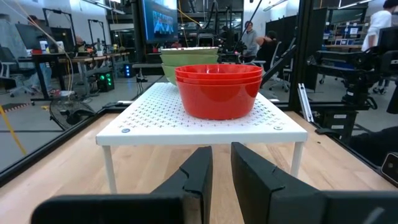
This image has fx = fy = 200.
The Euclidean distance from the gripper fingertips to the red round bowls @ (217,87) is 5.5in.
